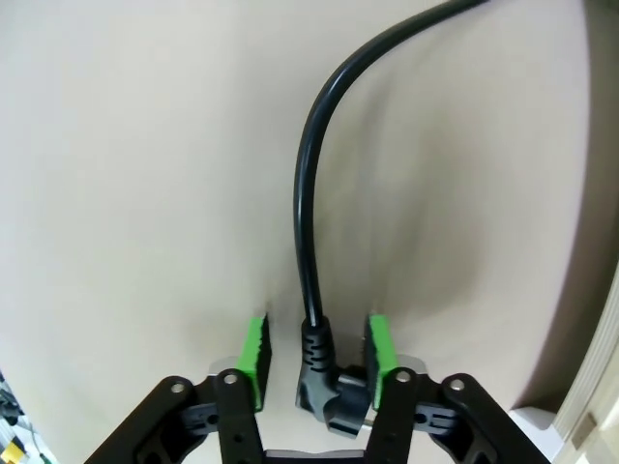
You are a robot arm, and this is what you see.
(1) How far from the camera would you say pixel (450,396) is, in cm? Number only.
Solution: 9.2
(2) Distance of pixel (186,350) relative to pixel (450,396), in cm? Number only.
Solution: 13.4
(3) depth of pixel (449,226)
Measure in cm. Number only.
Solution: 14.3
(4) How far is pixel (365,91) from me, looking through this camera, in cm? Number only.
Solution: 12.5
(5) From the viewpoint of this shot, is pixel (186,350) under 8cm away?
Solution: Nope.
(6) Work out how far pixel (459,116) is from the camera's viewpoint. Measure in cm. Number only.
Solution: 12.6
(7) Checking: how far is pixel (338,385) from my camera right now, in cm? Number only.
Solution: 14.3
